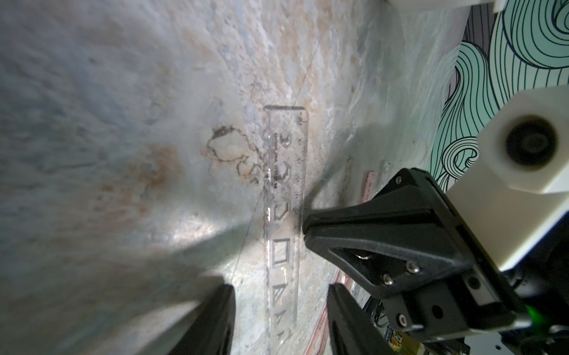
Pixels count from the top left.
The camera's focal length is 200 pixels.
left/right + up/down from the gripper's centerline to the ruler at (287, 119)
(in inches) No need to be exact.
0 in to the right / 3 in up
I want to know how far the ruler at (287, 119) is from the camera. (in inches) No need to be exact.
4 in
